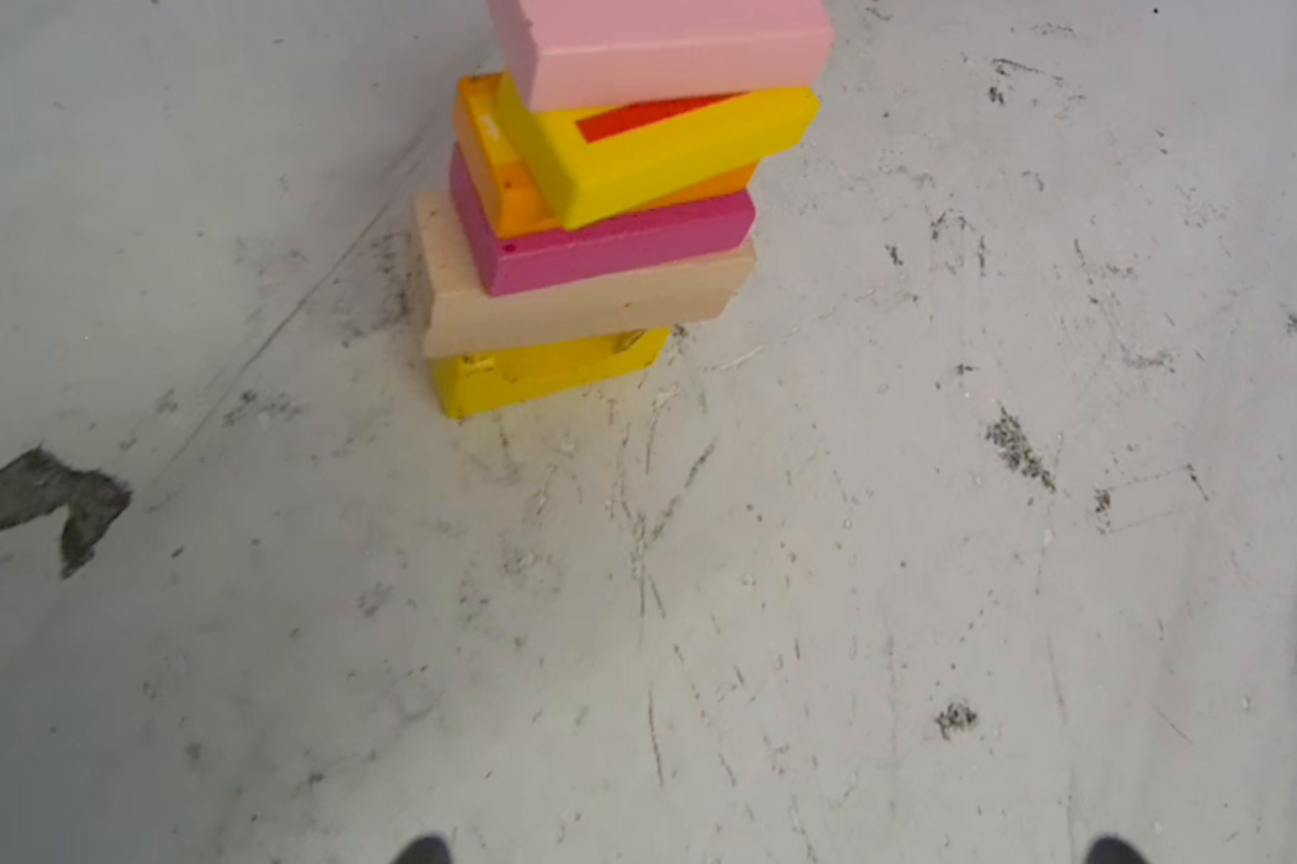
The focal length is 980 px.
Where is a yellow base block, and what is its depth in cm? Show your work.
Pixel: (485, 379)
Edges: (435, 391), (655, 359)
Span in the image = sqrt((655 - 435)^2 + (391 - 359)^2) = 222 px
Real span ≈ 5.8 cm
Distance from the camera = focal length * real span / span in the image = 980 * 5.8 / 222 = 25.6 cm
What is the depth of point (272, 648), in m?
0.215
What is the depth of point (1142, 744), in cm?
28.2
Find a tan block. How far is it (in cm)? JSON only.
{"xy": [660, 295], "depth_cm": 23.5}
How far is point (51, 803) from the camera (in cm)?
19.0
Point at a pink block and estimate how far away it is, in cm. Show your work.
Pixel: (631, 10)
Edges: (493, 16), (827, 16)
Span in the image = 827 - 493 = 334 px
Real span ≈ 6.2 cm
Distance from the camera = focal length * real span / span in the image = 980 * 6.2 / 334 = 18.2 cm
